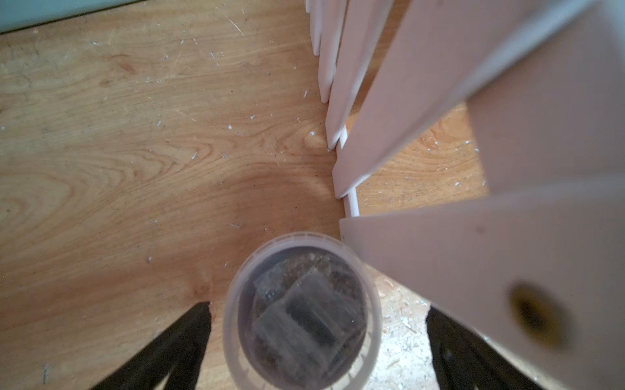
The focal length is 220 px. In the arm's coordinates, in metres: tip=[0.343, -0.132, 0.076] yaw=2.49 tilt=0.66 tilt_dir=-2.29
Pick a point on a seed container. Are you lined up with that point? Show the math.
Seed container: at (303, 314)
Going straight down, the gripper lands at: (316, 310)
Offset right in the image: about -0.006 m
Offset up in the image: about -0.001 m
Image right, in the arm's axes = (cos(yaw), sin(yaw)) = (cos(2.49), sin(2.49)) = (-0.795, 0.606)
Image up, in the arm's axes = (-sin(yaw), cos(yaw)) = (-0.606, -0.795)
Move = offset right * image right + offset up * image up = -0.006 * (-0.795, 0.606) + (-0.001) * (-0.606, -0.795) = (0.005, -0.003) m
Target = tip + move = (0.343, -0.132) + (0.005, -0.003) = (0.348, -0.135) m
Distance to move = sqrt(0.005^2 + (-0.003)^2) = 0.006 m
Lined up (within 0.02 m)? 0.006 < 0.02, so yes
